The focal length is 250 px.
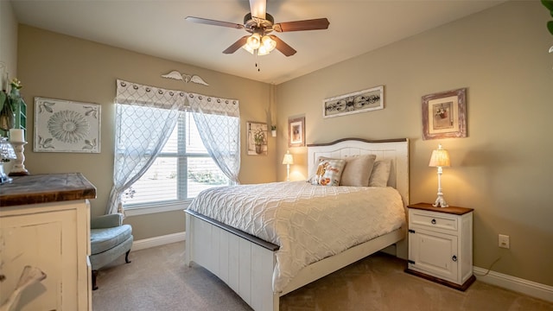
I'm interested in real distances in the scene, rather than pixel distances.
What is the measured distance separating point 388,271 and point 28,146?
13.6ft

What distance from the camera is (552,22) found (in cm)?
89

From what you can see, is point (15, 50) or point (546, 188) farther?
point (15, 50)

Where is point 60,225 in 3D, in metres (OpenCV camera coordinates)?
(-0.83, 0.27, 0.97)

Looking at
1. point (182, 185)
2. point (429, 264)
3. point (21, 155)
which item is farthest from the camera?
point (182, 185)

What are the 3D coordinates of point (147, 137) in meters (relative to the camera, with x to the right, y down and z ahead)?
(-1.78, -0.24, 3.47)

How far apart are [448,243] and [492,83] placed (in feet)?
5.26

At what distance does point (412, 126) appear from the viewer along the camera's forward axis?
9.89 ft

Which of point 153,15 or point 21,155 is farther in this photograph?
point 153,15

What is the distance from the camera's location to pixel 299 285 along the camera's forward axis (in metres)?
1.88

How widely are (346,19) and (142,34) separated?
2335mm

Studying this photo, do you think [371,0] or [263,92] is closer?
[371,0]

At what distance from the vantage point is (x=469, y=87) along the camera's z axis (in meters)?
2.58

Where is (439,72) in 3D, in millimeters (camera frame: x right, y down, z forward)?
(1806, -925, 2791)

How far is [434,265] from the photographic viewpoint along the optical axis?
2.46 meters

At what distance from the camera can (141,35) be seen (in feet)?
9.81

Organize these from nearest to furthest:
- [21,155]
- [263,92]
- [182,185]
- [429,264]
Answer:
[21,155], [429,264], [182,185], [263,92]

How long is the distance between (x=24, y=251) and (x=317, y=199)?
69.0 inches

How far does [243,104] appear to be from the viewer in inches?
178

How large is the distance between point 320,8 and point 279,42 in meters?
0.52

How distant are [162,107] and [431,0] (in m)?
3.42

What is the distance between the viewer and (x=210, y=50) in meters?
3.40

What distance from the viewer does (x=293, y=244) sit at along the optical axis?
178 centimetres
